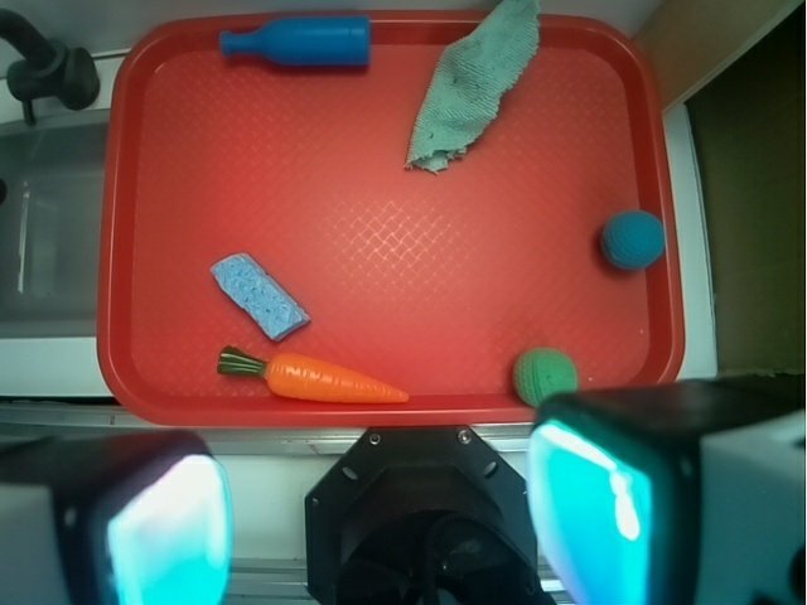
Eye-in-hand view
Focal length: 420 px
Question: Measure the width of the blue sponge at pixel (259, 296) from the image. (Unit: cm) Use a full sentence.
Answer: The blue sponge at pixel (259, 296) is approximately 3.1 centimetres in width.

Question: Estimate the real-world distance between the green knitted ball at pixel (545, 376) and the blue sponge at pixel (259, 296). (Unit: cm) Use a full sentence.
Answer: distance from the green knitted ball at pixel (545, 376) to the blue sponge at pixel (259, 296) is roughly 20.5 centimetres

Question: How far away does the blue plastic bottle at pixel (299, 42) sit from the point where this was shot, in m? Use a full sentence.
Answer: The blue plastic bottle at pixel (299, 42) is at a depth of 0.302 metres.

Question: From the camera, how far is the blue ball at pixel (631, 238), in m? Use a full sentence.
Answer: Measured from the camera, the blue ball at pixel (631, 238) is 0.291 metres away.

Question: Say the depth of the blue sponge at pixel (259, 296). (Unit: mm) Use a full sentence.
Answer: Relative to the camera, the blue sponge at pixel (259, 296) sits at a depth of 297 millimetres.

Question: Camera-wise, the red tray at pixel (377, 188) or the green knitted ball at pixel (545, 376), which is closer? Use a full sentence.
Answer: Comparing the red tray at pixel (377, 188) and the green knitted ball at pixel (545, 376), the smaller distance from the camera belongs to the green knitted ball.

